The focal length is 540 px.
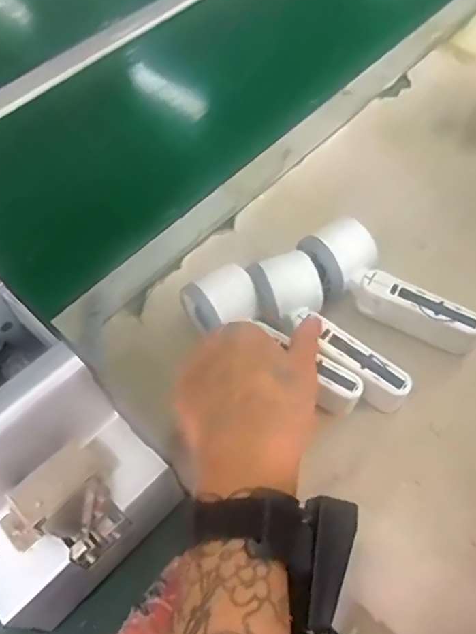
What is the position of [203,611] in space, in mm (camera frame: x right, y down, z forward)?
(-16, 140, 255)

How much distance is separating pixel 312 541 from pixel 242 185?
38.0cm

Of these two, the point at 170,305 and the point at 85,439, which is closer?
the point at 85,439

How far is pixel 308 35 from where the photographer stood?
1265mm

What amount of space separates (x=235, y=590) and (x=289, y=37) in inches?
51.36

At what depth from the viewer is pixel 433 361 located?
44.4 centimetres

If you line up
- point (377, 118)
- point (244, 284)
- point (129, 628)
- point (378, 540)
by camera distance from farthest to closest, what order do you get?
point (377, 118) → point (244, 284) → point (378, 540) → point (129, 628)

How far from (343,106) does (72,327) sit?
1.270 ft

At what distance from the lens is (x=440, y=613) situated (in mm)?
348

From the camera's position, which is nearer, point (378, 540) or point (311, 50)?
point (378, 540)

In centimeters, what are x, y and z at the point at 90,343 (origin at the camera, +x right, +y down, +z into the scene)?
(-12.9, 2.3, 47.8)

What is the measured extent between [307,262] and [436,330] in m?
0.125

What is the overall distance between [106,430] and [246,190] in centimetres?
31.3

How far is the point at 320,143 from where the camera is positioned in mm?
587

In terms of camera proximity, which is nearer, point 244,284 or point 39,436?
point 39,436

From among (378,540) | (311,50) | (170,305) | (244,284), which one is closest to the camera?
(378,540)

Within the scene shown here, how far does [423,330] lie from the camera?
0.457m

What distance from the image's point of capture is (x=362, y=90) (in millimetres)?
627

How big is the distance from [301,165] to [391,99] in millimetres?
148

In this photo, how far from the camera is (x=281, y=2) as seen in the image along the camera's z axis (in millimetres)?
1229

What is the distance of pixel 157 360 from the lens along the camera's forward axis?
48.2cm

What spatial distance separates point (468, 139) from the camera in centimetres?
58.0

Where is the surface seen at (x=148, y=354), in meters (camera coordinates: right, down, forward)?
(-0.080, 0.033, 0.483)
